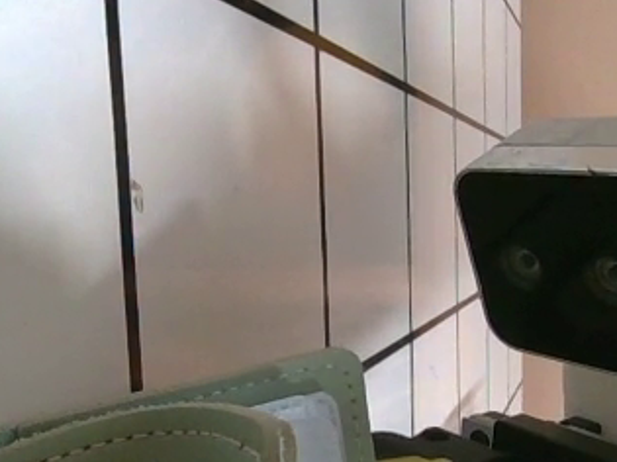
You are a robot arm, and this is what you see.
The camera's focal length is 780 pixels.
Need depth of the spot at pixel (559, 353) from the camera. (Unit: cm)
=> 14.9
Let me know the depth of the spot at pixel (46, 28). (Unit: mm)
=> 117
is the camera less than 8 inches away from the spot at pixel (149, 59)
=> Yes.
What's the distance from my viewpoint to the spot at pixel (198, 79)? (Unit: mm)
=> 161
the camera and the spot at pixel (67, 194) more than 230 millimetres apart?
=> No.
